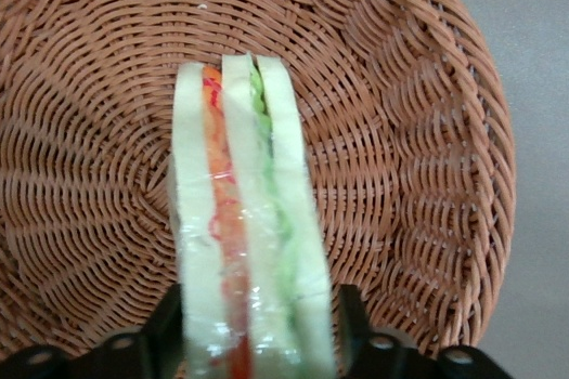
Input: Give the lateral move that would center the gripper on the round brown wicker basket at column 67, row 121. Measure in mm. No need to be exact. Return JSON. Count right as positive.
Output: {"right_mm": -105}
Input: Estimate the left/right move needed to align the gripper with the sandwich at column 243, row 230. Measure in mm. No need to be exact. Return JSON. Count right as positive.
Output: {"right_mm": -6}
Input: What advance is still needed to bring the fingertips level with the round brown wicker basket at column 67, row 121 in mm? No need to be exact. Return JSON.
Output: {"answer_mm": 63}
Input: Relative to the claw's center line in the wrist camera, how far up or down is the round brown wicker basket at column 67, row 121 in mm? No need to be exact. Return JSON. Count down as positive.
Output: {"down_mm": -67}
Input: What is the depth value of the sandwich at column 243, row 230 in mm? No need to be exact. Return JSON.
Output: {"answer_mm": 142}
